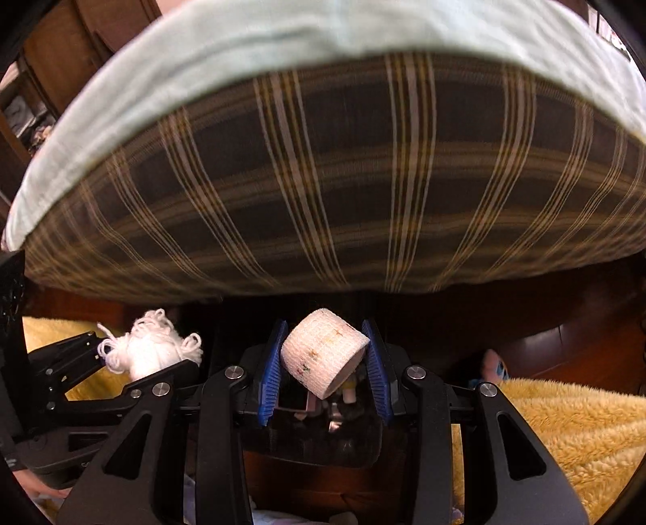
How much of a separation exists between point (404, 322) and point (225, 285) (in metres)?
0.312

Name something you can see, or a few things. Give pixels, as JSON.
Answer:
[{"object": "pale sheet", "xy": [242, 40]}, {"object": "yellow fleece blanket", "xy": [565, 423]}, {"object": "dark wooden floor", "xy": [585, 355]}]

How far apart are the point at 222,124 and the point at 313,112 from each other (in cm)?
3.0

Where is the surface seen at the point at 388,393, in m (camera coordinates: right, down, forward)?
(0.021, 0.041, 0.070)

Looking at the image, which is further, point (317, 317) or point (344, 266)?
point (344, 266)

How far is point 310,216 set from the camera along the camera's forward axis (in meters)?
0.099

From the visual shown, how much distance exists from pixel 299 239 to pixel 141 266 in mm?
117

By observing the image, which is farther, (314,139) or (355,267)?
(355,267)

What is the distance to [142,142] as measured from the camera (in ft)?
0.225

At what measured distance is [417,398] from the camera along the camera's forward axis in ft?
0.216

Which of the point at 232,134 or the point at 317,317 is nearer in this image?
the point at 232,134

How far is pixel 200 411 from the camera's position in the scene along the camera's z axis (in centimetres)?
5.5

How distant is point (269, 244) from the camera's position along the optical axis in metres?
0.114

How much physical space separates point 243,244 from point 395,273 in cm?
8.6

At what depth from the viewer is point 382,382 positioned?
3.00 inches

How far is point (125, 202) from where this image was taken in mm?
91

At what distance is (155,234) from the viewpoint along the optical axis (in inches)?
4.28

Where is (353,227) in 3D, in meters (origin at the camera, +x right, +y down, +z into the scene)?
(0.013, -0.016, 0.104)
